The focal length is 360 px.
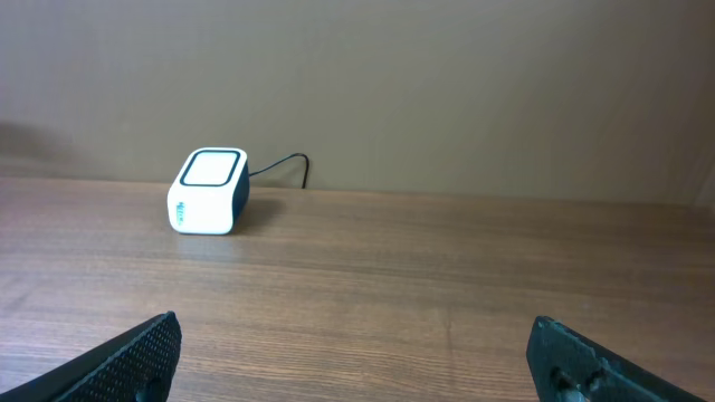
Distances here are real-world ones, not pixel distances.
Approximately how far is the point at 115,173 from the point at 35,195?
0.120 m

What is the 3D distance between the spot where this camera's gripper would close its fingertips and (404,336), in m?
0.262

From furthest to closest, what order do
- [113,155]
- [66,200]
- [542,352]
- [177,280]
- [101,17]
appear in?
[113,155], [66,200], [101,17], [177,280], [542,352]

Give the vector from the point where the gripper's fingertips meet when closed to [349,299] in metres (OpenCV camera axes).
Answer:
(-0.005, 0.070, 0.284)

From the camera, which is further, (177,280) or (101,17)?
(101,17)

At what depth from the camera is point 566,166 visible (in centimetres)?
59.2

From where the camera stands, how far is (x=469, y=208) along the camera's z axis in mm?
577

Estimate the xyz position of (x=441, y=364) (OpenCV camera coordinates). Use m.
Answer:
(0.075, 0.141, 0.308)

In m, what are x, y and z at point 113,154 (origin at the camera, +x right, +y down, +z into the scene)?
(-0.432, -0.081, 0.645)

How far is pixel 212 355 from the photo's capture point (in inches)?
12.28

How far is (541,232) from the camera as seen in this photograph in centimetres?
51.0

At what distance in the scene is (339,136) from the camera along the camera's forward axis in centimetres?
59.9

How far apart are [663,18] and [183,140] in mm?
742

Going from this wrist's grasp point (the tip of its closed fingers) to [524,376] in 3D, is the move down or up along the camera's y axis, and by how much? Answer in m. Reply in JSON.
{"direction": "down", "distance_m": 0.112}

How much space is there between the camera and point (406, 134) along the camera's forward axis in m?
0.589

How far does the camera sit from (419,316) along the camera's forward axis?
358 mm

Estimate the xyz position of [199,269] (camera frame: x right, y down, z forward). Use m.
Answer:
(-0.181, 0.082, 0.423)

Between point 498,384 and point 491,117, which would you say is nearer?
point 498,384

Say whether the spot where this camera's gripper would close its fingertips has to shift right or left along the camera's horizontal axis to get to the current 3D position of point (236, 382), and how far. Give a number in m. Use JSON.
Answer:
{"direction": "left", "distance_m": 0.095}

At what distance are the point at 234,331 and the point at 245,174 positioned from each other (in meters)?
0.249

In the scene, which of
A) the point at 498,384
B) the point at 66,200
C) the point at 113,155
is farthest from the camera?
the point at 113,155

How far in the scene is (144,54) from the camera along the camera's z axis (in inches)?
22.24

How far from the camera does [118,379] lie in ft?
0.233

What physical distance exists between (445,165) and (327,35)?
0.277 metres

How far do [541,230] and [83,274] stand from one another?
59.0 cm

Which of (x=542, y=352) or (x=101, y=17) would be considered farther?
(x=101, y=17)

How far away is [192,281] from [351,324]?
0.188 meters
